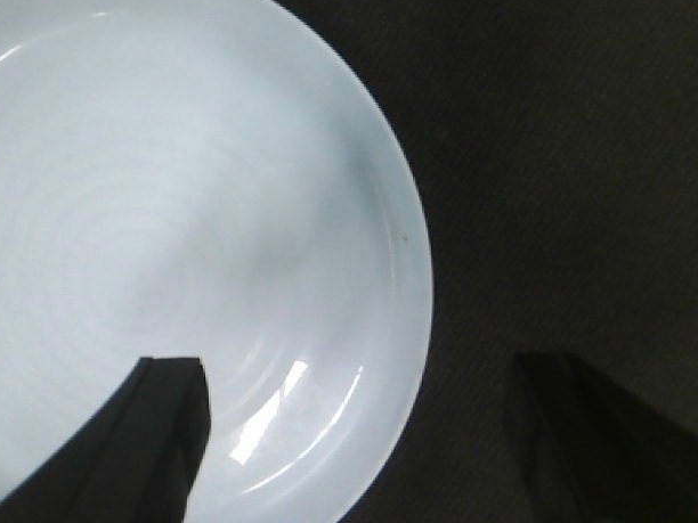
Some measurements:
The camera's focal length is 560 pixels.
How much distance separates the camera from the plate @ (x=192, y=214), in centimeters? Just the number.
17.0
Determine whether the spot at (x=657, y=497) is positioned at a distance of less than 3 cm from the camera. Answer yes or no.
No.
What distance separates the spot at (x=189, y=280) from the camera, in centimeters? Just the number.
17.3
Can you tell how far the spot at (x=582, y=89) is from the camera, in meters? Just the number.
0.166
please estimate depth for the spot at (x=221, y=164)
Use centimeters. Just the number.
16.8
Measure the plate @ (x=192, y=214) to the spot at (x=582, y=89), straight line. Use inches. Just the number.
4.8
